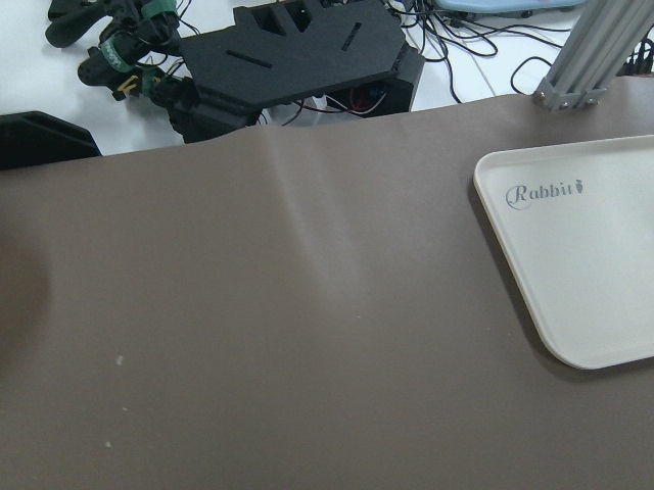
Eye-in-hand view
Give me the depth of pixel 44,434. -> 33.8 cm.
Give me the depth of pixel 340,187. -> 45.8 cm.
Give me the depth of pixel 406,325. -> 39.5 cm.
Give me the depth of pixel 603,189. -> 47.8 cm.
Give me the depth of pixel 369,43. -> 53.2 cm.
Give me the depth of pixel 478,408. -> 36.7 cm.
